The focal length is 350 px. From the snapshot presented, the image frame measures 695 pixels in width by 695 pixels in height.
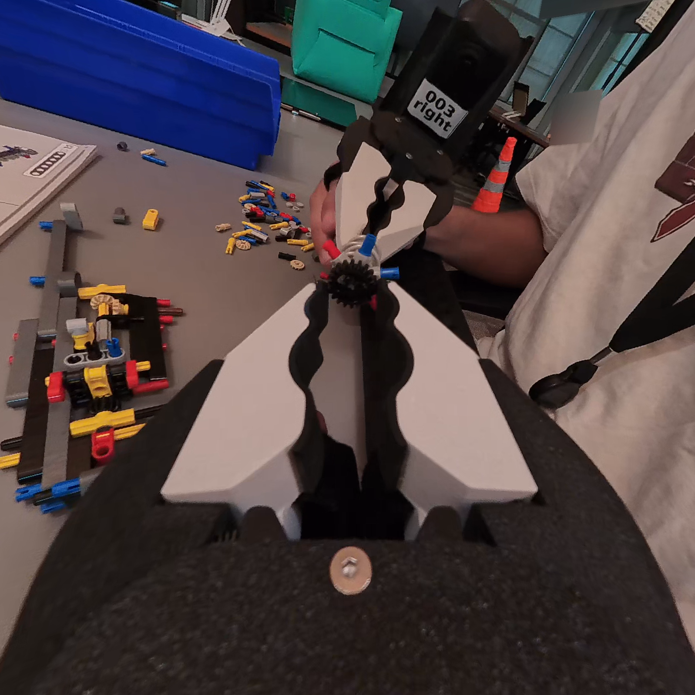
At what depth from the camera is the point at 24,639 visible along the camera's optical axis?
51 mm

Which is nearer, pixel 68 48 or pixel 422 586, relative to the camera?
pixel 422 586

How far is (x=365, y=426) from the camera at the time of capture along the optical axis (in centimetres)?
21.7

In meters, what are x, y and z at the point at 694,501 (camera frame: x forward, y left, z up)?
(0.175, -0.173, -0.076)

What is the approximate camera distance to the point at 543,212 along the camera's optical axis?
376 millimetres

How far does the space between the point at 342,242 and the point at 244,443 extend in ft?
0.454

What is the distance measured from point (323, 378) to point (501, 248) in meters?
0.284

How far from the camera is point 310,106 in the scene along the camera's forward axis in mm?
814

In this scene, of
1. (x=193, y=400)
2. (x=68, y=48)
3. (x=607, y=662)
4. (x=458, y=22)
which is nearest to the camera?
(x=607, y=662)

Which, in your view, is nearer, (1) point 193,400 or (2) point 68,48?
(1) point 193,400

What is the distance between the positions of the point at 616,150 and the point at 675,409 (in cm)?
22.5

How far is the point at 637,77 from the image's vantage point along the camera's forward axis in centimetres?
28.9

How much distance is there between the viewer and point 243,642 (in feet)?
0.150

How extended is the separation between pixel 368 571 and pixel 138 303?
22.4 centimetres

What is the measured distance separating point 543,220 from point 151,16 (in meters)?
0.588

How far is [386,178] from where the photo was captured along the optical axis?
22.2 centimetres

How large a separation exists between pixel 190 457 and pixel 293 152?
589mm

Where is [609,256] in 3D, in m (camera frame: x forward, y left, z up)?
(0.250, -0.193, 0.068)

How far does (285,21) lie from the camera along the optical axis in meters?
3.219

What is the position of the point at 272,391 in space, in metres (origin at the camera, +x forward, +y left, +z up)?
(0.086, 0.018, -0.010)

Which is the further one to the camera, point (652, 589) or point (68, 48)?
point (68, 48)

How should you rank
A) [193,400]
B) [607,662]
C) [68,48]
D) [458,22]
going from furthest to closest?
[68,48], [458,22], [193,400], [607,662]

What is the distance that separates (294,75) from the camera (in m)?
1.109
